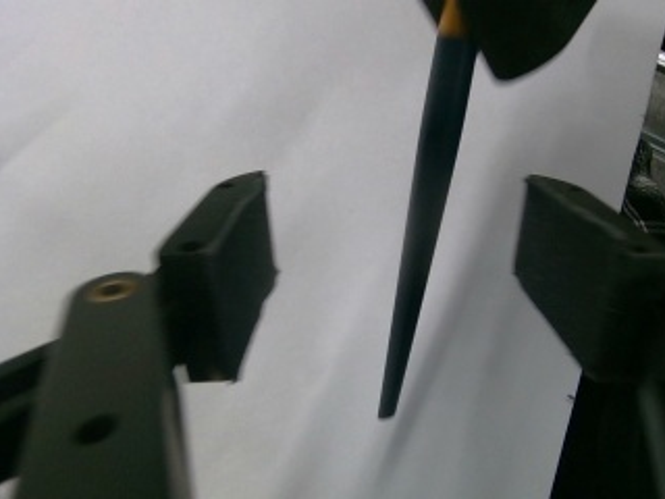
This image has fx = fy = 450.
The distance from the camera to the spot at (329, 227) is 21.8 centimeters.
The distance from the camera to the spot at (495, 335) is 19.9 centimeters.
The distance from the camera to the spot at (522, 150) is 25.4 centimeters.
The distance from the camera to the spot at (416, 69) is 27.7 centimeters.
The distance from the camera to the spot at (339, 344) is 19.2 centimeters.
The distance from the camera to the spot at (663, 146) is 127.7 centimeters.
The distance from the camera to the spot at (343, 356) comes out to 18.9 centimeters.
